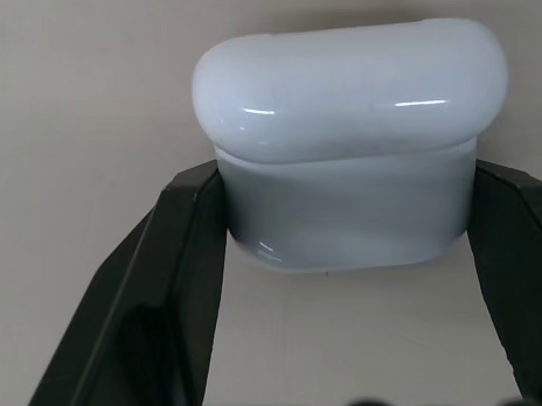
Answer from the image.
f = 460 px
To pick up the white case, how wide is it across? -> around 4.6 cm
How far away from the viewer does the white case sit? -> around 7.9 cm
